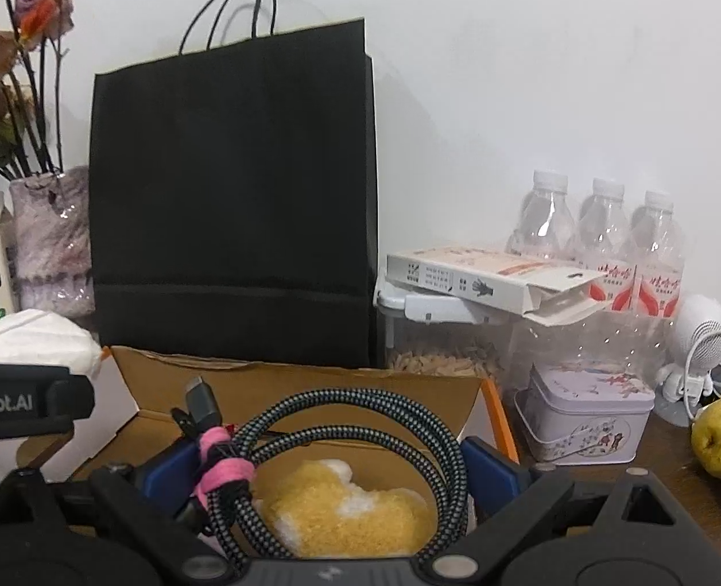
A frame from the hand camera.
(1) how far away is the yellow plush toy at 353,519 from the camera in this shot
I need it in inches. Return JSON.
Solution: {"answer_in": 7.2}
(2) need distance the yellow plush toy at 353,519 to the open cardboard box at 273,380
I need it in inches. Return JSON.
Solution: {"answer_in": 6.2}
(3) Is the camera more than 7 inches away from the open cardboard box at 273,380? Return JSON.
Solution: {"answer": true}
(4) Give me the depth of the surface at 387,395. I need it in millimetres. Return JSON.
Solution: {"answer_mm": 153}
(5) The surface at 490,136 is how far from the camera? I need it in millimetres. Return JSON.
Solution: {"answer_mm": 375}
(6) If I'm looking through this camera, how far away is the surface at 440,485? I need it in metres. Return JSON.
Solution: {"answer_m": 0.127}
